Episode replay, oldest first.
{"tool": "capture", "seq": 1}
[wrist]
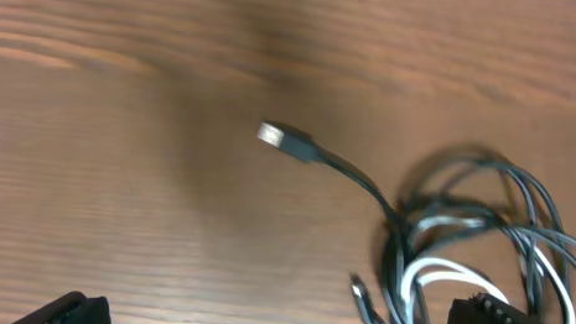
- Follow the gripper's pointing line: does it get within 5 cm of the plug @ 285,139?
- Yes
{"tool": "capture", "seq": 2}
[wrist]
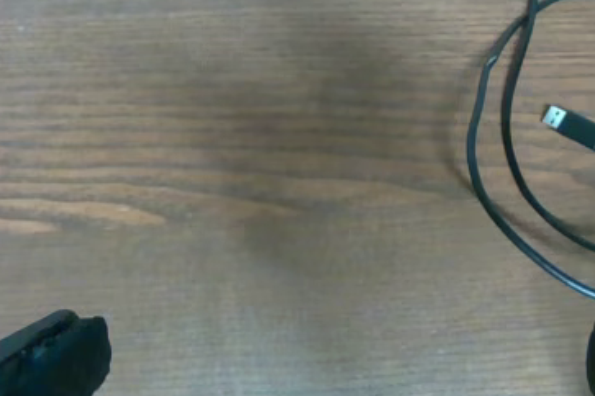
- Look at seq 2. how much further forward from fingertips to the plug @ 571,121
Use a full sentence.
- Moving straight along its axis, the tool tip reaches the level of the plug @ 571,121 after 23.8 cm.
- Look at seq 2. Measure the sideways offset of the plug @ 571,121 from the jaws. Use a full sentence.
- The arm's lateral step to align the jaws with the plug @ 571,121 is 13.7 cm to the right.
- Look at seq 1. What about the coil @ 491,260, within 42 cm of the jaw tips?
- Yes
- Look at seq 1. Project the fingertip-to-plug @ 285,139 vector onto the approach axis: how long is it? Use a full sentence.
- Along the gripper's pointing direction, the plug @ 285,139 lies ahead of the fingertips by 19.6 cm.
